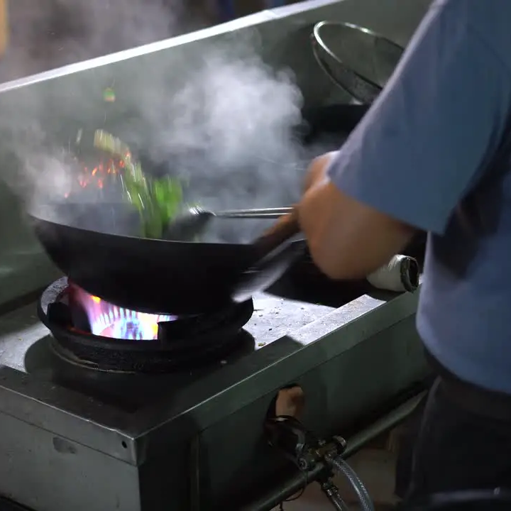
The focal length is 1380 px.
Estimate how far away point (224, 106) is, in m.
2.426
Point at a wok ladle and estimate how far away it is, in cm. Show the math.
Pixel: (204, 216)
Endpoints: (165, 230), (293, 209)
Size in pixels = √((293 - 165)² + (230 - 209)²) = 130 px
Actual size ≈ 19.1 cm
Distance from the camera = focal length × actual size / size in pixels = 1380 × 19.1 / 130 = 202.8 cm
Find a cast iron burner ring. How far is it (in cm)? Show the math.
Pixel: (140, 352)
Endpoints: (50, 332), (240, 341)
Size in pixels = √((240 - 50)² + (341 - 332)²) = 190 px
Actual size ≈ 26.8 cm
Distance from the camera = focal length × actual size / size in pixels = 1380 × 26.8 / 190 = 194.7 cm
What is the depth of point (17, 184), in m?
2.180
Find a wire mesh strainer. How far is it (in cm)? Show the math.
Pixel: (355, 57)
Endpoints: (312, 29), (387, 79)
Size in pixels = √((387 - 312)² + (79 - 29)²) = 90 px
Actual size ≈ 17.1 cm
Distance from the camera = focal length × actual size / size in pixels = 1380 × 17.1 / 90 = 262.2 cm
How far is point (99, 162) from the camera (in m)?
2.220
